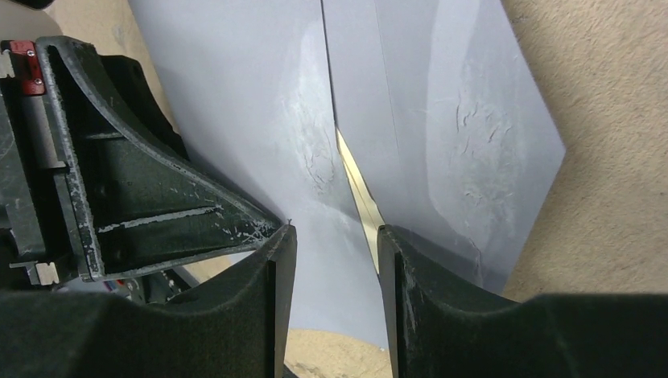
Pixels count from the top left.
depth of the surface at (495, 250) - 4.8 inches.
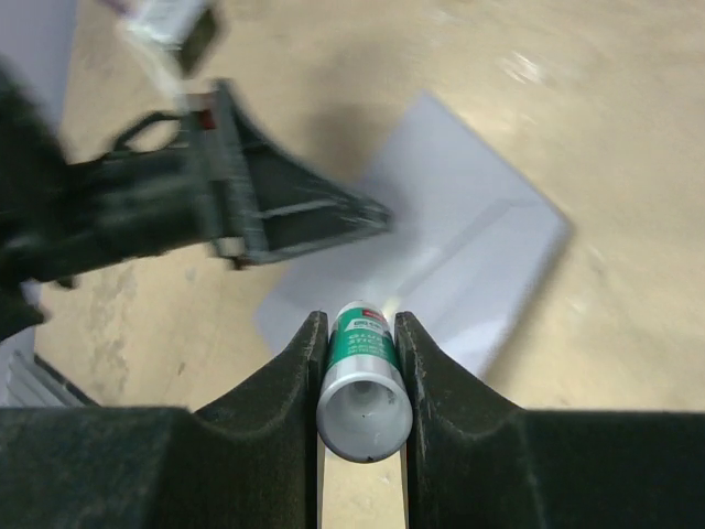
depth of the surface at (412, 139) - 11.9 inches.
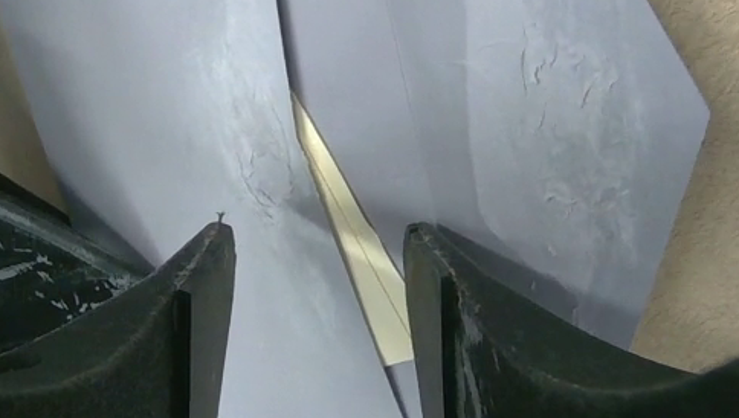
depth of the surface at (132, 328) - 3.7 inches.
